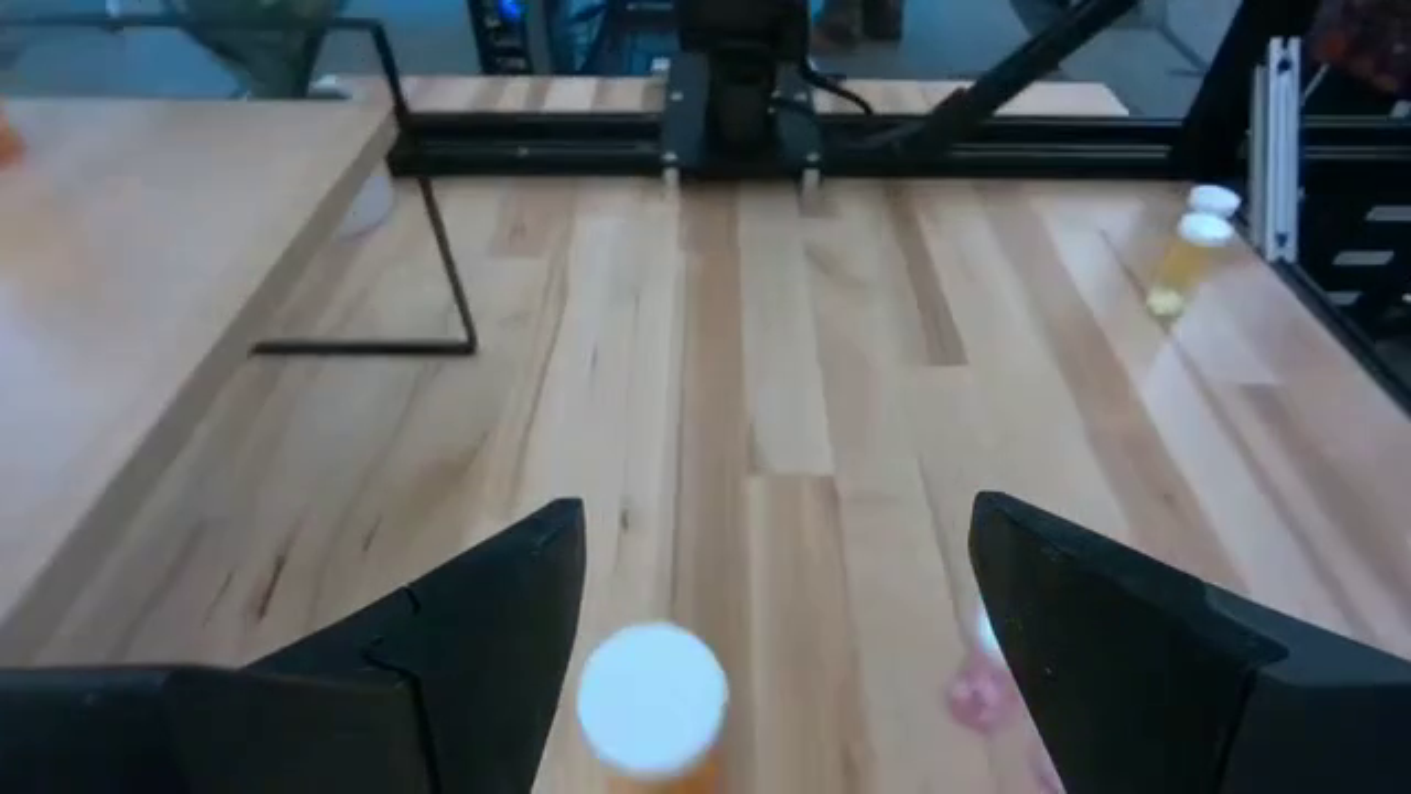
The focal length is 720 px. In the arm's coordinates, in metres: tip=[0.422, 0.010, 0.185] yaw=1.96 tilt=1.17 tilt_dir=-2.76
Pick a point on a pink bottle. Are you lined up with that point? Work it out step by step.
Pink bottle: pixel (971, 695)
Where the gripper would land if lowered vertically: below the image
Gap right in the image ≈ 0.090 m
Gap up in the image ≈ 0.057 m
Image right, in the arm's axes = (cos(yaw), sin(yaw)) = (cos(1.96), sin(1.96)) = (-0.379, 0.925)
Image up, in the arm's axes = (-sin(yaw), cos(yaw)) = (-0.925, -0.379)
Move = gap right · image right + gap up · image up = 0.090 · (-0.379, 0.925) + 0.057 · (-0.925, -0.379) = (-0.087, 0.062) m
Target = tip + move = (0.422, 0.010) + (-0.087, 0.062) = (0.335, 0.072) m
Distance to move = √((-0.087)² + 0.062²) = 0.107 m
Lined up (within 0.02 m)? 0.107 ≥ 0.02, so no
